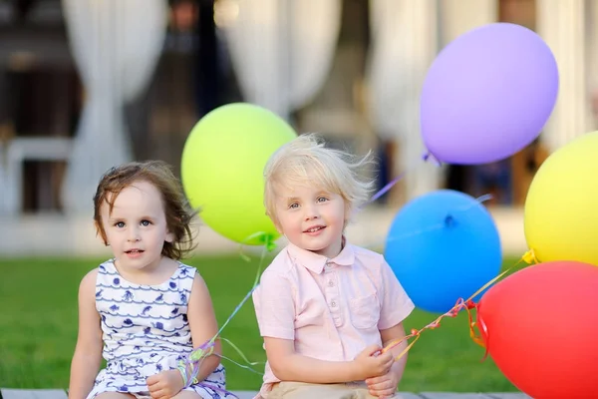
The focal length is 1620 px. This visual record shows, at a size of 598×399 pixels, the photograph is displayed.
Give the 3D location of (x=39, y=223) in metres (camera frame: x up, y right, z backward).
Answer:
(-0.26, -2.75, -17.11)

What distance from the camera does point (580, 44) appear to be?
1794cm

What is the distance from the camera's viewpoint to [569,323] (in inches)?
152

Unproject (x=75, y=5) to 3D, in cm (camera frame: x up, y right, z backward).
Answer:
(201, -232, -1678)

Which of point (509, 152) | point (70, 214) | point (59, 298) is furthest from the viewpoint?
point (70, 214)

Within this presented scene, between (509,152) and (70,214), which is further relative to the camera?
(70,214)

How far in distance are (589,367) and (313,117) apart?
15.1 m

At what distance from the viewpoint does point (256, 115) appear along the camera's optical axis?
5.42 metres

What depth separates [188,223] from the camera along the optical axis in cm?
448

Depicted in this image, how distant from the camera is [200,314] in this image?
13.8 feet

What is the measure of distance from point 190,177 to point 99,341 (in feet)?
4.07

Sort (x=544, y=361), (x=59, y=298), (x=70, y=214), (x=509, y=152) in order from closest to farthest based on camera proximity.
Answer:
(x=544, y=361)
(x=509, y=152)
(x=59, y=298)
(x=70, y=214)

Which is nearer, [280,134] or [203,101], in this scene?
[280,134]

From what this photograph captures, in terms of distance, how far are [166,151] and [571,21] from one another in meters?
4.80

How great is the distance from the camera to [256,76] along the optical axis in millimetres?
17414

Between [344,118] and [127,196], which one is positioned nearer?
[127,196]

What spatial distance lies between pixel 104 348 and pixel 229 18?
13.7 meters

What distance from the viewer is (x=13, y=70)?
1865 centimetres

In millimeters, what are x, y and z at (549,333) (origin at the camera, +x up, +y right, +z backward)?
(-322, 601, -3881)

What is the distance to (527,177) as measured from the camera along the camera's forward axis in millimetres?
19228

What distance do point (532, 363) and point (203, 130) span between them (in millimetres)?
1823

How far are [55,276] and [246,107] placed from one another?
24.5 feet

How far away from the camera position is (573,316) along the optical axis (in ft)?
12.7
